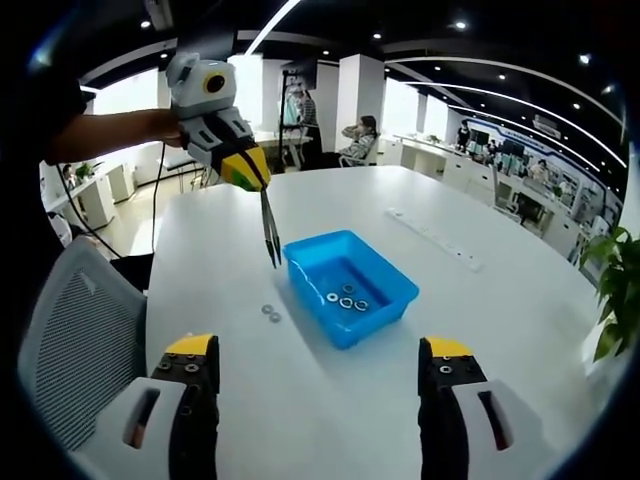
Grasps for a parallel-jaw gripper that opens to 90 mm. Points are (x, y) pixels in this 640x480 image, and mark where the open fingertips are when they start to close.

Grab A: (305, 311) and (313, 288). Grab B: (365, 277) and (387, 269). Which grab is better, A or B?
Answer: B

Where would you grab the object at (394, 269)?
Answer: [[294, 304], [324, 294]]

